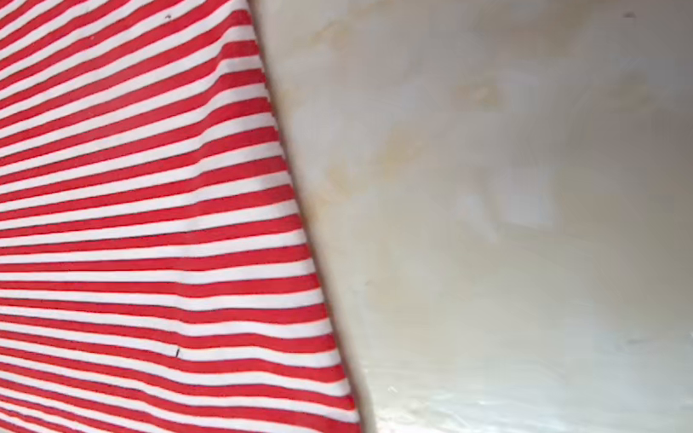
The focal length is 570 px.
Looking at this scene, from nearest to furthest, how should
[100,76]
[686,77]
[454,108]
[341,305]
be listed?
[686,77], [454,108], [341,305], [100,76]

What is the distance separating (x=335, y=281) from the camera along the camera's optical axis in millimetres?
192

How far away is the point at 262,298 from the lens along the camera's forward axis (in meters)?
0.200

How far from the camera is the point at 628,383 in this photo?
160 millimetres

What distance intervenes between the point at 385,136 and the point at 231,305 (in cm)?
7.9

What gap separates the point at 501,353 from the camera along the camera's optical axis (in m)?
0.172

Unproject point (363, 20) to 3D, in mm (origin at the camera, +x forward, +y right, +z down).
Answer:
(173, 3, -53)

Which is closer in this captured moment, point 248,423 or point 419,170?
point 419,170

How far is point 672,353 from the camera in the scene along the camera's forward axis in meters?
0.156

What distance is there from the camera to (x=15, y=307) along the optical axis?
0.282 m

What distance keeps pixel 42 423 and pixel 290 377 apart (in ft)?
0.581

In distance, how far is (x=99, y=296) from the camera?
24.5 centimetres

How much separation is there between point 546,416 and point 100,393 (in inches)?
7.35

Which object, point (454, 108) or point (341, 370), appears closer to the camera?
point (454, 108)

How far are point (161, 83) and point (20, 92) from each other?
10.1 centimetres

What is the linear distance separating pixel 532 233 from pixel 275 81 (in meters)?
0.085

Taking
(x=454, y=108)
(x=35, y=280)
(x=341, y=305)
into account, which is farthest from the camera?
(x=35, y=280)

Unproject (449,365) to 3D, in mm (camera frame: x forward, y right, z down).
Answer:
(179, 26, 39)

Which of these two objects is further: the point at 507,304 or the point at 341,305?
the point at 341,305

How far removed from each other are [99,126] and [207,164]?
63 millimetres

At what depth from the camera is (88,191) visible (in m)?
0.238

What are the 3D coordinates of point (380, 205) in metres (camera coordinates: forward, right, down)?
(0.181, 0.008, -0.003)

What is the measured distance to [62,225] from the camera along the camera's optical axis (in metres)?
0.250
